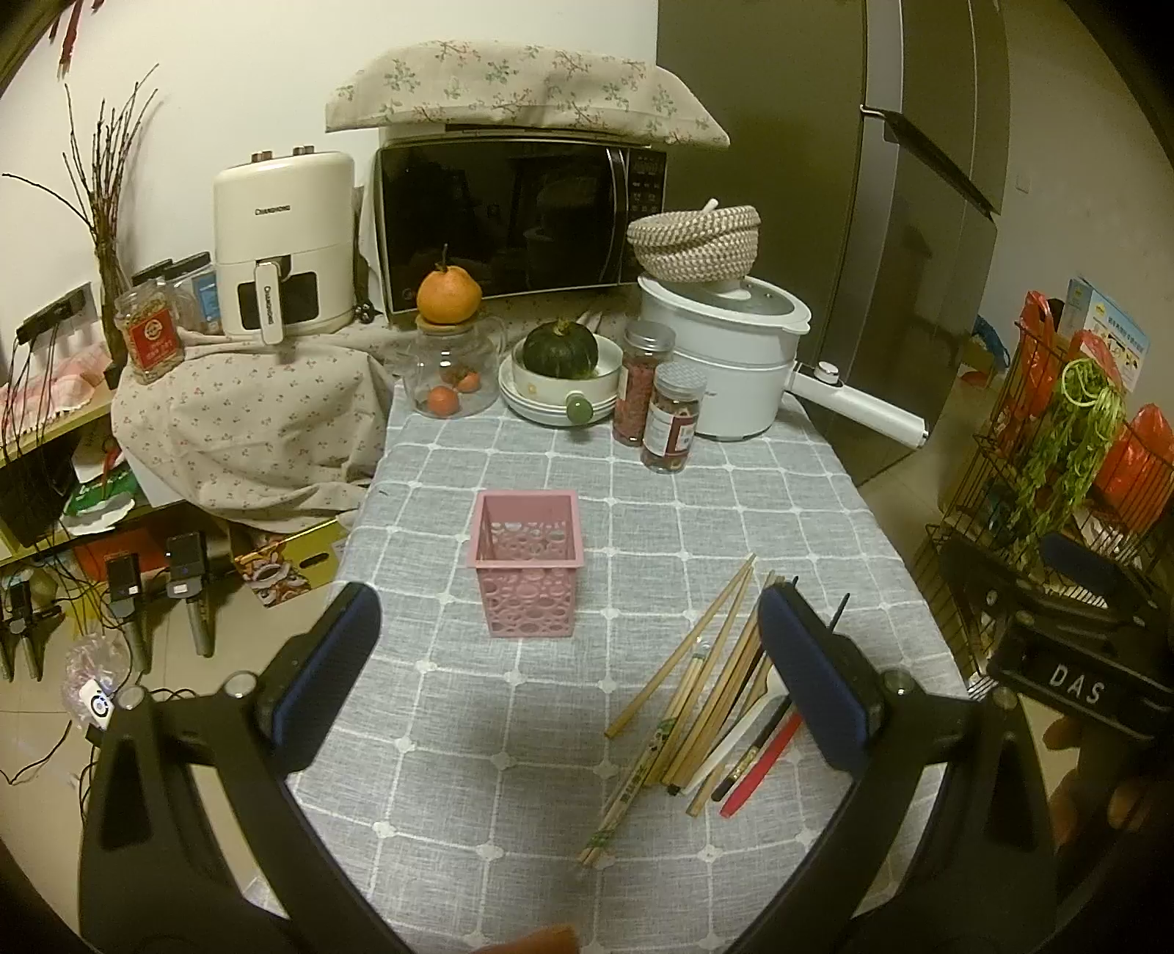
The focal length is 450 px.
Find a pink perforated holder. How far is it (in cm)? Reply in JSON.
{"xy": [527, 538], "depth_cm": 36.8}
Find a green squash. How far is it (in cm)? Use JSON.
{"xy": [560, 349], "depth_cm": 55.3}
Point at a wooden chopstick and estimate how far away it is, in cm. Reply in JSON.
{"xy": [613, 730], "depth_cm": 28.1}
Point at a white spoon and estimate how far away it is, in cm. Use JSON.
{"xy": [748, 720], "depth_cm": 27.6}
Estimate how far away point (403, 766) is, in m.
0.247
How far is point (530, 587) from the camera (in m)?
0.308
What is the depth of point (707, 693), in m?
0.306
